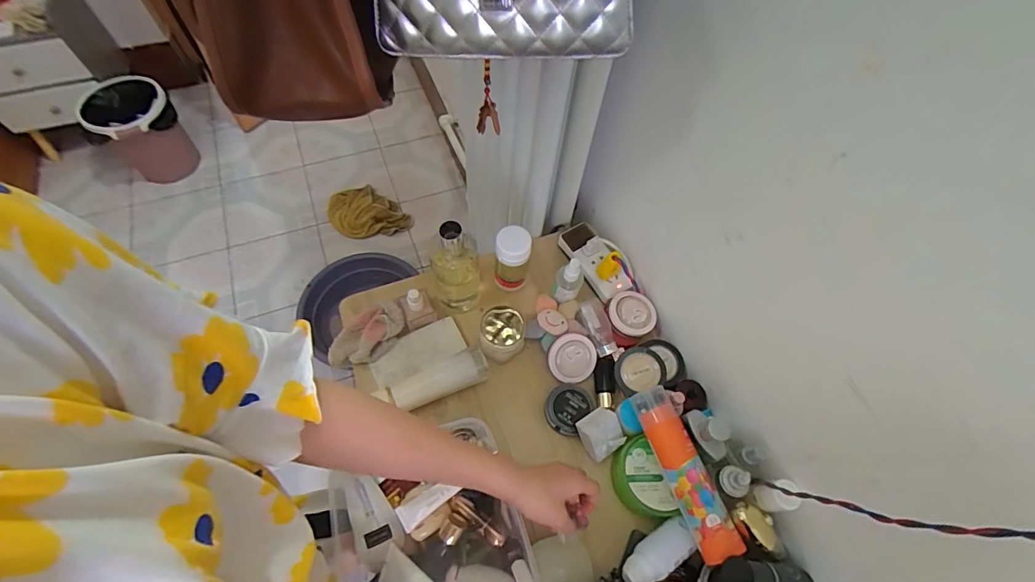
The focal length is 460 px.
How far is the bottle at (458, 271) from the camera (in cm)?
65.8
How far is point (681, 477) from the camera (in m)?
0.539
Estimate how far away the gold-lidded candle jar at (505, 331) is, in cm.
66.5
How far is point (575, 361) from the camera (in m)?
0.662
